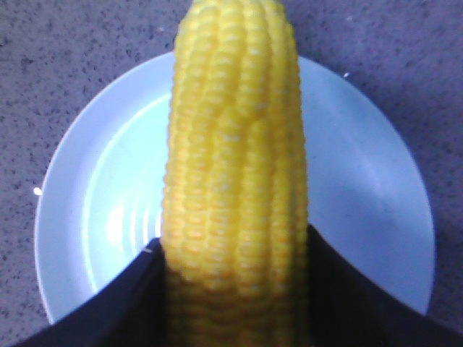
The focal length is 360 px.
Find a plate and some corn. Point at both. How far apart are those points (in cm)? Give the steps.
Plate: at (97, 218), depth ≈ 19.1 cm
Corn: at (234, 238), depth ≈ 9.4 cm
Gap in the image plane ≈ 7.2 cm
Depth gap = 19.1 - 9.4 = 9.7 cm
Total distance = √(gap in the image plane² + depth gap²) = √(7.2² + 9.7²) = 12.1 cm
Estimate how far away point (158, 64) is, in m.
0.181
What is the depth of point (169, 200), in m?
0.102
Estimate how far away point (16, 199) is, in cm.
20.4
